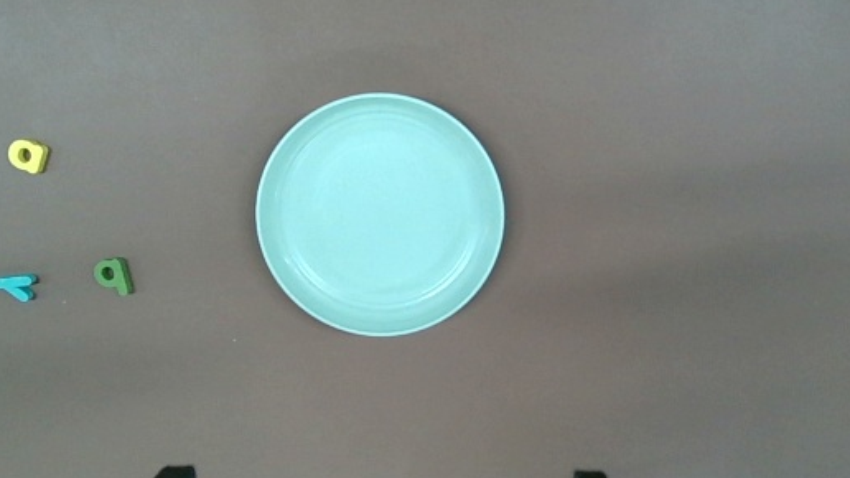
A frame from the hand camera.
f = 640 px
* **the blue plate distance from lens:** 52.8 centimetres
* **width (the blue plate):** 19.8 centimetres
